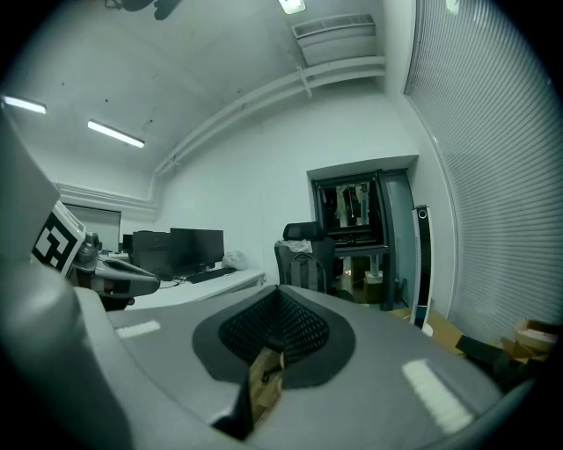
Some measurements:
[INFO] the surface at (298, 225)-the surface at (237, 127) closer to camera: the surface at (298, 225)
[INFO] measured depth of the surface at (386, 192): 1.29 m
[INFO] estimated 3D distance, the surface at (378, 238) to the surface at (237, 218): 1.96 m
[INFO] lens-to-surface at (253, 167) distance: 1.81 m
[INFO] measured depth of the surface at (378, 238): 1.52 m
[INFO] the surface at (237, 218) z-depth: 1.85 m
[INFO] viewer distance to the surface at (259, 139): 1.83 m
